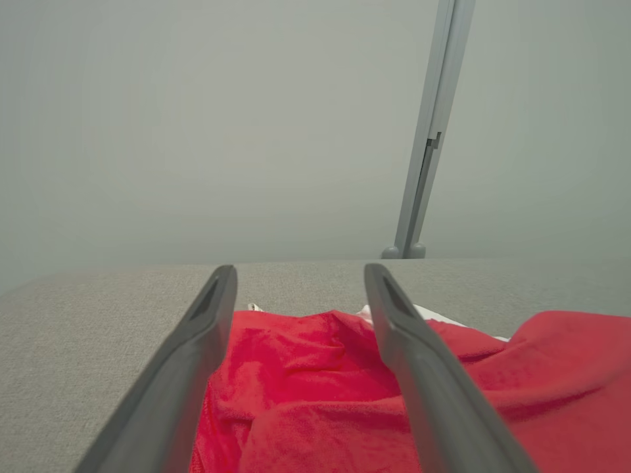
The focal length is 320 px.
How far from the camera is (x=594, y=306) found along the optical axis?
37.0 centimetres

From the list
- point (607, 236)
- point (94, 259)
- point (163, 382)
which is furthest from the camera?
point (607, 236)

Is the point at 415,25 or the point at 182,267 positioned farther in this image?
the point at 415,25

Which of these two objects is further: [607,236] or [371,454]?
[607,236]

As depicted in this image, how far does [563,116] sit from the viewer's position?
27.58 inches

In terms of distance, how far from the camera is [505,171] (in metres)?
0.743

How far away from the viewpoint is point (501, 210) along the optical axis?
78.6cm

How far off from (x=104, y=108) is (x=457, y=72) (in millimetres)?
666

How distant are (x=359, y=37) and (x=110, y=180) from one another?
54.1 centimetres

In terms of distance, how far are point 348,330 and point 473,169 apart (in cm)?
61.6

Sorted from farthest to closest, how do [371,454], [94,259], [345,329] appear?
[94,259] → [345,329] → [371,454]

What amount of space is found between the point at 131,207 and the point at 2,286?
1.226ft

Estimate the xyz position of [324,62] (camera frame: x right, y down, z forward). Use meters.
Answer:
(0.016, -0.315, 0.594)

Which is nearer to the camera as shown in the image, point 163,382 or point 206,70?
point 163,382

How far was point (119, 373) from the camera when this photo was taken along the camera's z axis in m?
0.252

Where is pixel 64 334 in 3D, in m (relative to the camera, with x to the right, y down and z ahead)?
(-0.243, 0.095, 0.295)

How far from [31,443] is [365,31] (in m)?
0.694

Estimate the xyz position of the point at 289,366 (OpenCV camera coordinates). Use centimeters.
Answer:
(-2.0, 10.0, 24.1)

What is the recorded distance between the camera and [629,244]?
878 mm

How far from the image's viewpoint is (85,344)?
28.2cm

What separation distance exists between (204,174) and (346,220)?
0.319 metres

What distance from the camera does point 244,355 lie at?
238 mm

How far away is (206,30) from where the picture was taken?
0.546m
